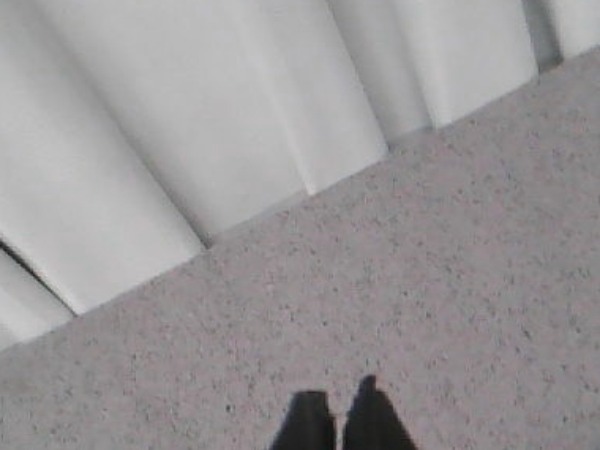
Q1. The surface at [172, 362] or the surface at [41, 18], farther from camera?
(A) the surface at [41, 18]
(B) the surface at [172, 362]
A1. B

Q2. What distance is the surface at [341, 375] from the camera at?
(A) 22.9 cm
(B) 48.5 cm
(C) 102.9 cm
A2. B

Q3. how far away is the surface at [59, 41] from the camera in this shot
(A) 68.8 cm
(B) 47.6 cm
(C) 99.4 cm
(D) 33.0 cm
A3. B

